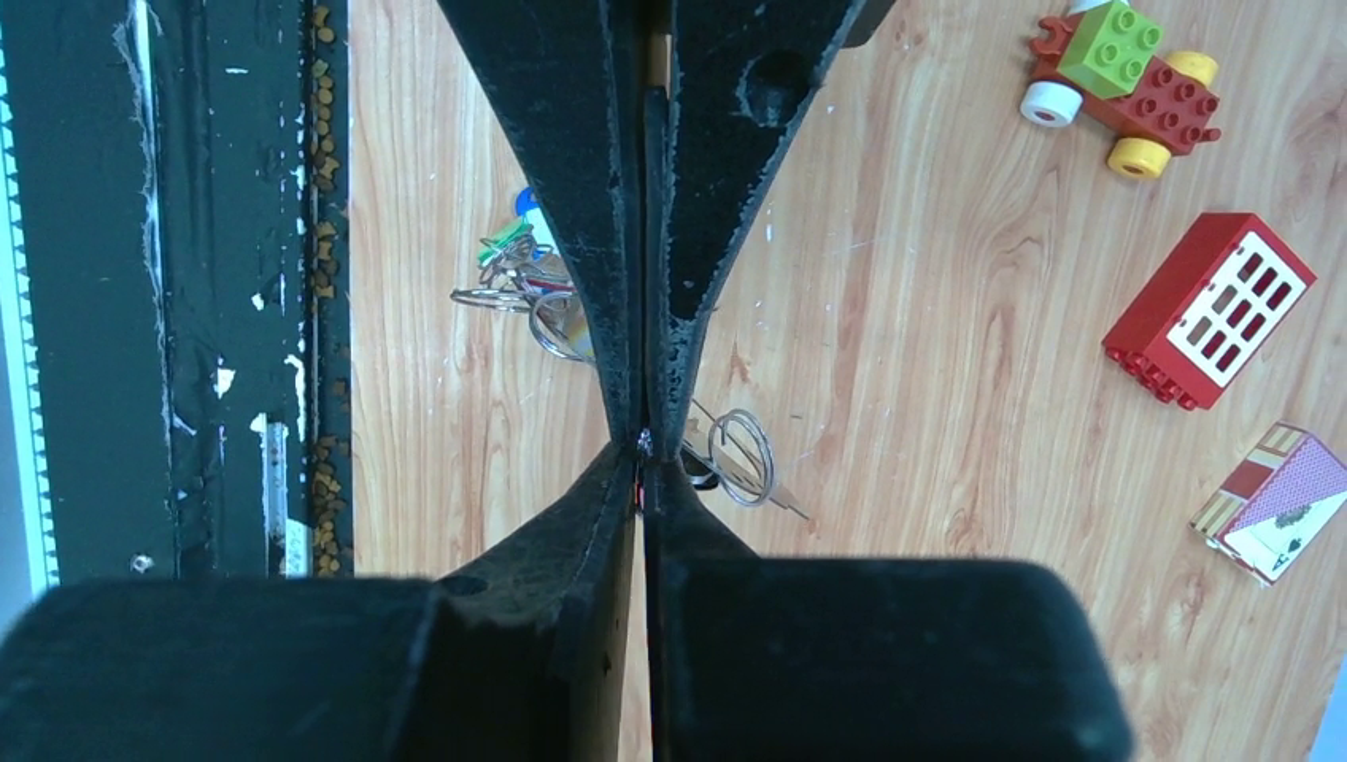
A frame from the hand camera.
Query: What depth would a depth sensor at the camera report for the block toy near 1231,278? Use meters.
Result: approx. 0.379 meters
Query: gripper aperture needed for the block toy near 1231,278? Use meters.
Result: approx. 0.070 meters
